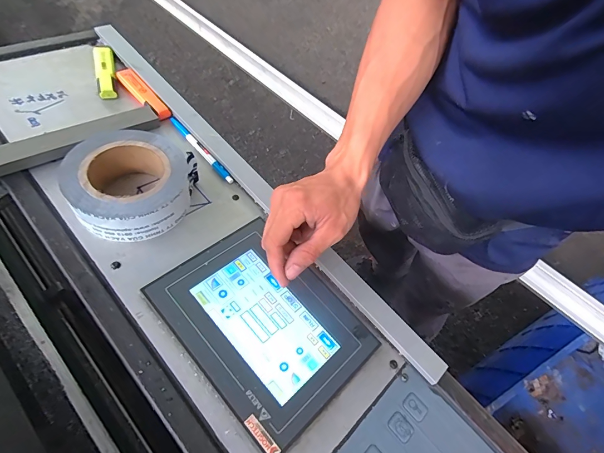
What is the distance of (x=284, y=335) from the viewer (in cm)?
37.5

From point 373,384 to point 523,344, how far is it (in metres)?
0.974

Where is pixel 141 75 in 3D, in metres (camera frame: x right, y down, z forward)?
(-0.245, -0.233, 0.549)

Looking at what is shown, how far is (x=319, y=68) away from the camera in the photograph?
5.888ft

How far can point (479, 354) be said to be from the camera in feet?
4.142

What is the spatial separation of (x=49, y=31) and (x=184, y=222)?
2.434 meters

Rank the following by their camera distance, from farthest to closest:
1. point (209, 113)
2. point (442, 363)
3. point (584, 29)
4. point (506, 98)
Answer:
point (209, 113)
point (442, 363)
point (506, 98)
point (584, 29)

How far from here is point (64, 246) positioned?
1.271ft

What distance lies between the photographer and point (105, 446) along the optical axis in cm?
74.3

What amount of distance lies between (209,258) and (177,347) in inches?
3.92

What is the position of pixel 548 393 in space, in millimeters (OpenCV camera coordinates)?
(869, 588, 1173)

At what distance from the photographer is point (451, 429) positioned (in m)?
0.357

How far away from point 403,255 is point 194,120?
819 mm

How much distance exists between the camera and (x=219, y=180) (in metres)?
0.480

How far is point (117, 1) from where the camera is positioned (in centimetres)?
215.4

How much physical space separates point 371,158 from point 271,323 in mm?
210

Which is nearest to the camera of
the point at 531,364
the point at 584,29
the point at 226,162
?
the point at 584,29

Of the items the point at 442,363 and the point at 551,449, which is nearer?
the point at 442,363

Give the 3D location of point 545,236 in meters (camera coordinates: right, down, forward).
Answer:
(0.344, 0.014, 0.471)

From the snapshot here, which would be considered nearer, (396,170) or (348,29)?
(396,170)

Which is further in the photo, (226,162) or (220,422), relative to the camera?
(226,162)

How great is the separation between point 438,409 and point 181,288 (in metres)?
0.305

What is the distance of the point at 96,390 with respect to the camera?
887 mm
